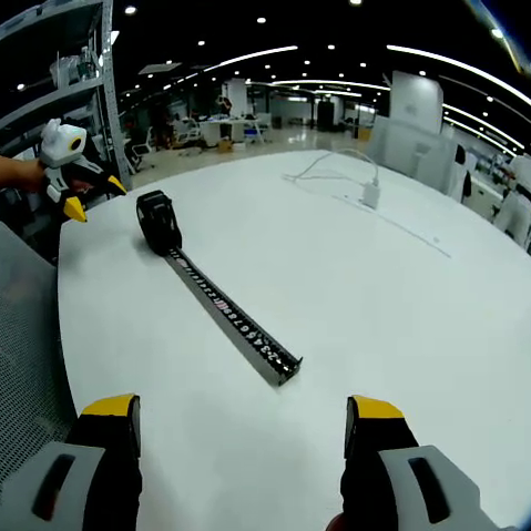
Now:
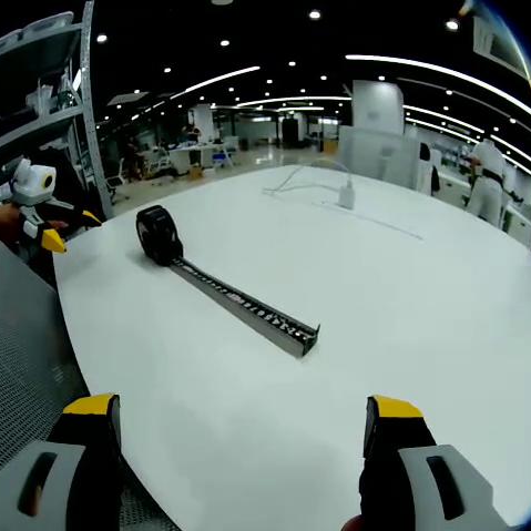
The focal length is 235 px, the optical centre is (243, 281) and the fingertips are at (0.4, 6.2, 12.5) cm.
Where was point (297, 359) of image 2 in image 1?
[274, 388]
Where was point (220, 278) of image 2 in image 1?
[211, 279]
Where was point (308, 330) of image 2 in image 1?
[290, 359]
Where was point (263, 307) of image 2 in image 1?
[249, 322]
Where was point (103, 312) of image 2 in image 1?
[92, 301]
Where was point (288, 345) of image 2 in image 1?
[266, 371]
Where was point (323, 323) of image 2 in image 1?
[310, 350]
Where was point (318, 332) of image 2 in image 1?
[300, 363]
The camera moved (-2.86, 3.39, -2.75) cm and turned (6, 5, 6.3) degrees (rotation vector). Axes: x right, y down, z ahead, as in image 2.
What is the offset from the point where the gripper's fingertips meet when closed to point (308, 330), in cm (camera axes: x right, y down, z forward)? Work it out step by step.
In image 1: (290, 359)
Lens distortion: small
Without the rotation = (290, 359) rotated by (-6, -5, -6.3) degrees = (280, 381)
Parallax in y = 381 - 330 = 51 px
Pixels from centre = 381 - 281 = 100 px
Depth = (focal length · move down - pixels from centre · move ahead) / parallax = (235 · 3.39 - 100 · (-2.75)) / 51 = (796.65 - (-275)) / 51 = 1071.65 / 51 = 21.0 cm
Right of the camera ≈ 6.1 cm
Down from the camera ≈ 4.6 cm
From the fingertips = (right, down, depth) - fingertips = (6.1, 4.6, 21.0) - (0.4, 6.2, 12.5) = (5.7, -1.6, 8.5) cm
Between the fingers? no
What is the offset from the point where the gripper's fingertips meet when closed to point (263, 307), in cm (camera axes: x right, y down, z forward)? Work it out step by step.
In image 1: (249, 322)
Lens distortion: small
Without the rotation = (249, 322) rotated by (-6, -5, -6.3) degrees = (234, 348)
Parallax in y = 348 - 307 = 41 px
Pixels from centre = 348 - 281 = 67 px
Depth = (focal length · move down - pixels from centre · move ahead) / parallax = (235 · 3.39 - 67 · (-2.75)) / 41 = (796.65 - (-184.25)) / 41 = 980.9 / 41 = 23.9 cm
Right of the camera = (x - centre x) · depth / focal length = (263 - 243) · 23.9 / 235 = 2.0 cm
Down from the camera = (y - centre y) · depth / focal length = (307 - 281) · 23.9 / 235 = 2.6 cm
From the fingertips = (right, down, depth) - fingertips = (2.0, 2.6, 23.9) - (0.4, 6.2, 12.5) = (1.6, -3.6, 11.4) cm
Between the fingers? no
